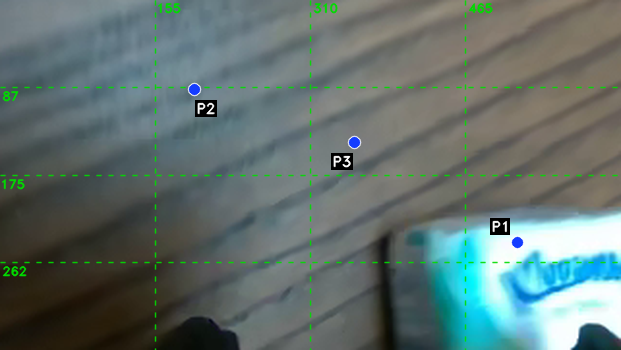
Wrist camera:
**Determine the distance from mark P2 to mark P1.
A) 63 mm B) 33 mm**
A)

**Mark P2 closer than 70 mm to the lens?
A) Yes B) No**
B)

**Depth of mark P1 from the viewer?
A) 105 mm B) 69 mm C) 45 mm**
A)

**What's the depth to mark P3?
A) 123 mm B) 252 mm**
A)

